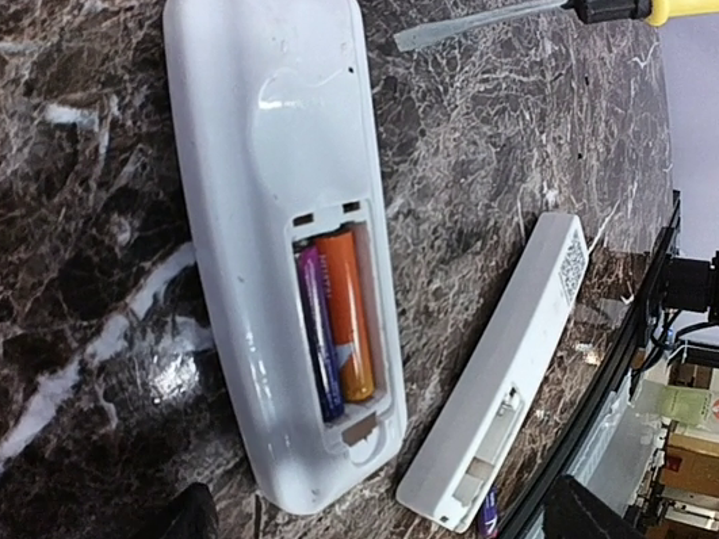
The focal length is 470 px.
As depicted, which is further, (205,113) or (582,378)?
(582,378)

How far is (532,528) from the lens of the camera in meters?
0.283

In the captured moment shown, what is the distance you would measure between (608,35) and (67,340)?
0.381 meters

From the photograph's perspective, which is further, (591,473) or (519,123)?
(591,473)

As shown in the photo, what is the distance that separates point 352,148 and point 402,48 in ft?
0.191

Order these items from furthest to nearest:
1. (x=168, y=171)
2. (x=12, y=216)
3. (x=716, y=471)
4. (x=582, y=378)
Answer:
1. (x=716, y=471)
2. (x=582, y=378)
3. (x=168, y=171)
4. (x=12, y=216)

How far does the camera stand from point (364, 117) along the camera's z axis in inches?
3.94

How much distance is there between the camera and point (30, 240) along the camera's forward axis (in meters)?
0.073

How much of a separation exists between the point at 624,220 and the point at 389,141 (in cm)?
29.5

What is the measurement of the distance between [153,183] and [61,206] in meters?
0.020

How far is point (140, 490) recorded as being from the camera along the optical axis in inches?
3.65

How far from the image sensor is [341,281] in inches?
4.14

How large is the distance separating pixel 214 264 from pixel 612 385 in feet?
1.336

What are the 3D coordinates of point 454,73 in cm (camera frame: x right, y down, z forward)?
(3.4, -7.1, 15.6)

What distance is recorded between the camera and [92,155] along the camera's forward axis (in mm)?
80

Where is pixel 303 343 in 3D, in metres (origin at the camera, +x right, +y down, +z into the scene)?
(-0.012, 0.015, 0.096)

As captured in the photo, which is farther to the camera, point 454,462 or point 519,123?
point 519,123

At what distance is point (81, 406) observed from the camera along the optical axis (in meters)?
0.083

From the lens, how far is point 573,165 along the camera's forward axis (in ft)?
0.804

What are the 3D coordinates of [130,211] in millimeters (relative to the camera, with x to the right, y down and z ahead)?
(-47, -12, 87)

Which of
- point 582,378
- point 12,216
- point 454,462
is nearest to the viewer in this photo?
point 12,216

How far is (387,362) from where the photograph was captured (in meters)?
0.123
